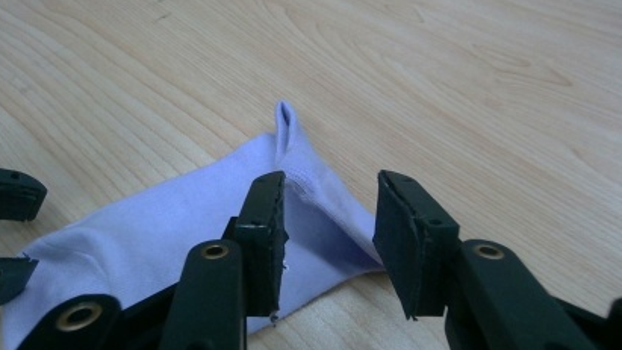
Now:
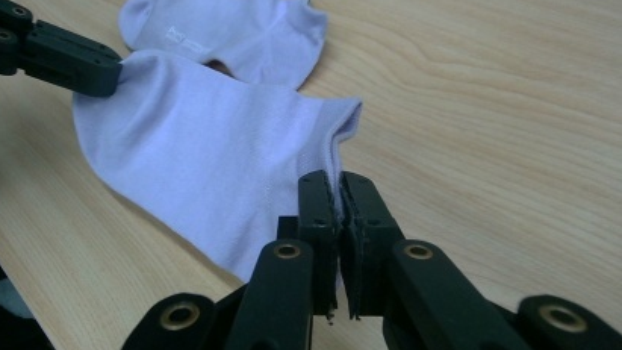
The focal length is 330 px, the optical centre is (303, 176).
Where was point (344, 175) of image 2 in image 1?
on the gripper
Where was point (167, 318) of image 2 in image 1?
on the gripper
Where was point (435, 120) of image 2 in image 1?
out of view
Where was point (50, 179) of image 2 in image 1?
out of view
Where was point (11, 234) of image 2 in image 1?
out of view
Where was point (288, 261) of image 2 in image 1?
on the gripper
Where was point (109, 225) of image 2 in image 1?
out of view
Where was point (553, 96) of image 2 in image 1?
out of view
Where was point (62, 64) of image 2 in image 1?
moved
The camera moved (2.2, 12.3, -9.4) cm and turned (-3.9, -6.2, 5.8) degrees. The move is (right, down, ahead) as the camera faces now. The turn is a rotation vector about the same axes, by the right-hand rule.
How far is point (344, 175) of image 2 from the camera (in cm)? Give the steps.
Same point in image 1: it moves with the camera, so can't triangulate
Estimated depth ≈ 10.2 cm
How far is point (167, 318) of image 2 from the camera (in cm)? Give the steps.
Same point in image 1: it moves with the camera, so can't triangulate
Estimated depth ≈ 5.3 cm
